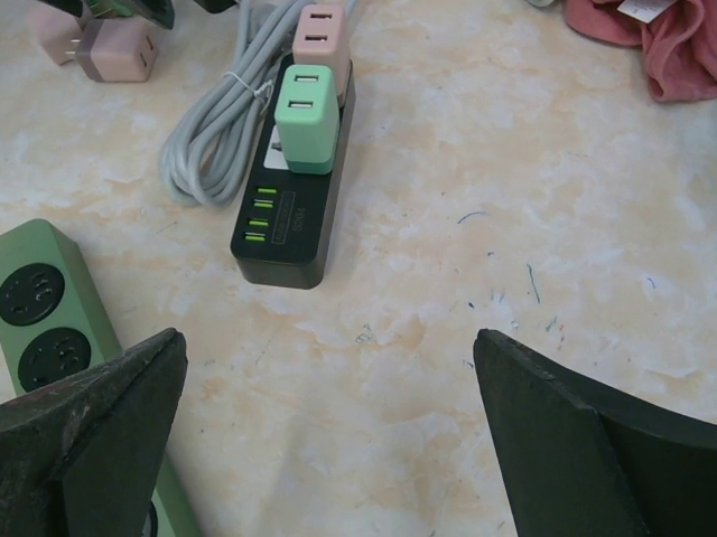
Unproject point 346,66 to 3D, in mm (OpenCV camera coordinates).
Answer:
(-7, -123, 296)

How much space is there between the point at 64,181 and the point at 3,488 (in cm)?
31.3

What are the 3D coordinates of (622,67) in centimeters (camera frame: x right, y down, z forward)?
(18.9, -14.4, 35.0)

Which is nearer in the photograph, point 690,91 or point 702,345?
point 702,345

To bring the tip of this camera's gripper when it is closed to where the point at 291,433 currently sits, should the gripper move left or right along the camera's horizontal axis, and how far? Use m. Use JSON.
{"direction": "left", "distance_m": 0.027}

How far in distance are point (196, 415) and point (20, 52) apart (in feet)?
1.12

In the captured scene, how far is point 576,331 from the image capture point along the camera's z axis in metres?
0.27

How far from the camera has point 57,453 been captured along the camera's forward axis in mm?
79

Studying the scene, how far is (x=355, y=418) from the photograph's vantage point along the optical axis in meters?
0.25

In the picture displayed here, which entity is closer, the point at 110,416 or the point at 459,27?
the point at 110,416

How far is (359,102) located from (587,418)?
0.30 meters

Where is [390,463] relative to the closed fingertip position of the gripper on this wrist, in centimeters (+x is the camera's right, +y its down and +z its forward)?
(2.4, 7.6, 9.2)

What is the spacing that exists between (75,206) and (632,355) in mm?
350

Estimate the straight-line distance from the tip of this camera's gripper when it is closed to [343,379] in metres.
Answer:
0.12

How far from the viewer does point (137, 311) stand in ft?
0.92

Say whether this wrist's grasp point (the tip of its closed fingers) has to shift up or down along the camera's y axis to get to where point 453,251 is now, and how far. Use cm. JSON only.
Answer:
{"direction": "up", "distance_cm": 3.2}

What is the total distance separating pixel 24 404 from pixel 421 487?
7.64 inches

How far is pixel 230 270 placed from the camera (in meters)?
0.29

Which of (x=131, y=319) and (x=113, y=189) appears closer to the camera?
(x=131, y=319)

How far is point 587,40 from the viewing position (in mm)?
363

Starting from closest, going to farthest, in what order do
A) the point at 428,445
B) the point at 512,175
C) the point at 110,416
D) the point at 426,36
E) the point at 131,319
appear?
the point at 110,416
the point at 428,445
the point at 131,319
the point at 512,175
the point at 426,36

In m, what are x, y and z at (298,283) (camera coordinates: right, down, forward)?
(-0.034, 0.009, 0.276)

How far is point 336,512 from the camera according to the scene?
0.761 feet

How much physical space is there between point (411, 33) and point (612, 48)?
0.485 feet

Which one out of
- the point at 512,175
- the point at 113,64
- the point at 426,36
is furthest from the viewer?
the point at 426,36

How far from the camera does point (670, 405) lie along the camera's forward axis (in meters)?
0.25

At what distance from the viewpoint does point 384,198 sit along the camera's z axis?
0.31 meters
